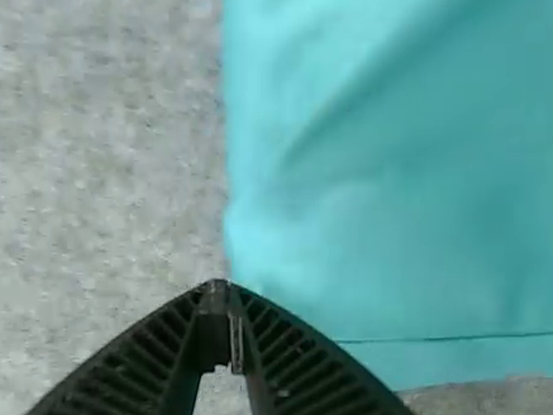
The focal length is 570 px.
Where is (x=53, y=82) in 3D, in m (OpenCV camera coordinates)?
(-0.063, -0.035, 0.159)

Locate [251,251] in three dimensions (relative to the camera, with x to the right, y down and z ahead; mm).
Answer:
(-7, 13, 168)

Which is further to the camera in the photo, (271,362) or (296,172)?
(296,172)

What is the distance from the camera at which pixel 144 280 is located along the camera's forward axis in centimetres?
18.0

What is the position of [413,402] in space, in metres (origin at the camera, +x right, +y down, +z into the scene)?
(0.046, 0.066, 0.199)

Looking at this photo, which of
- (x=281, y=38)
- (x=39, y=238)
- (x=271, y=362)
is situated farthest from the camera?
(x=39, y=238)

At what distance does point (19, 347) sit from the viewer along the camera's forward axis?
18.6cm

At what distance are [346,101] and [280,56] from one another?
21 millimetres

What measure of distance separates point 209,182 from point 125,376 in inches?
3.26

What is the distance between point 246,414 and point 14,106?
4.86 inches

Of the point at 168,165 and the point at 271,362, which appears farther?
the point at 168,165

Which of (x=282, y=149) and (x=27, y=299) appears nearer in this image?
(x=282, y=149)

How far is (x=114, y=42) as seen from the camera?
0.157 m

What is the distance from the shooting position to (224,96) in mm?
161

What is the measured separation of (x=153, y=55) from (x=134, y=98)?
13 mm

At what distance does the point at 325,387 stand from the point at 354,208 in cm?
8.0

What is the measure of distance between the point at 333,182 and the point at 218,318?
6.4 centimetres

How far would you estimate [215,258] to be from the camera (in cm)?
17.8

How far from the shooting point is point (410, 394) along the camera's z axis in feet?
0.642

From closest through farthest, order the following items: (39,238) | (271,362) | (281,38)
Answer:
(271,362)
(281,38)
(39,238)

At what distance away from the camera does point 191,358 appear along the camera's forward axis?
110 millimetres

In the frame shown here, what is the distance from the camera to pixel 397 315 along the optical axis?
0.582 feet

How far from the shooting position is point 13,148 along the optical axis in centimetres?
16.5
